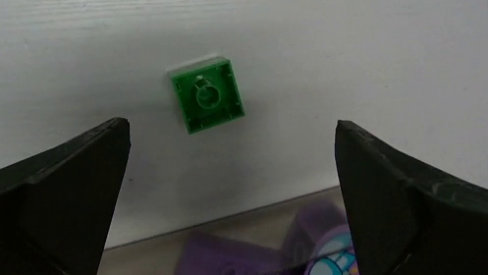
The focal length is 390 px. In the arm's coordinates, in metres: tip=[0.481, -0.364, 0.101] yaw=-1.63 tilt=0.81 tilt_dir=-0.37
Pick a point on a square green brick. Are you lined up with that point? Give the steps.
Square green brick: at (204, 85)
Where the gripper would land, going straight down: (202, 104)
Gap right in the picture ≈ 0.001 m
Gap up in the picture ≈ 0.010 m
Picture right, in the arm's axes = (cos(yaw), sin(yaw)) = (cos(-1.63), sin(-1.63)) = (-0.059, -0.998)
Picture up, in the arm's axes = (-sin(yaw), cos(yaw)) = (0.998, -0.059)
Move = gap right * picture right + gap up * picture up = 0.001 * (-0.059, -0.998) + 0.010 * (0.998, -0.059) = (0.010, -0.002) m
Goal = tip + move = (0.481, -0.364) + (0.010, -0.002) = (0.491, -0.366) m
Distance to move = sqrt(0.010^2 + (-0.002)^2) = 0.010 m
Lined up (within 0.02 m)? 0.010 < 0.02, so yes
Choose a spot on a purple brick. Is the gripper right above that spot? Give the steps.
Purple brick: at (230, 273)
Where the gripper would land, going straight down: (202, 104)
Gap right in the picture ≈ 0.016 m
Gap up in the picture ≈ -0.102 m
Picture right, in the arm's axes = (cos(yaw), sin(yaw)) = (cos(-1.63), sin(-1.63)) = (-0.059, -0.998)
Picture up, in the arm's axes = (-sin(yaw), cos(yaw)) = (0.998, -0.059)
Move = gap right * picture right + gap up * picture up = 0.016 * (-0.059, -0.998) + (-0.102) * (0.998, -0.059) = (-0.103, -0.010) m
Goal = tip + move = (0.481, -0.364) + (-0.103, -0.010) = (0.378, -0.374) m
Distance to move = sqrt((-0.103)^2 + (-0.010)^2) = 0.103 m
Lined up (within 0.02 m)? 0.103 >= 0.02, so no
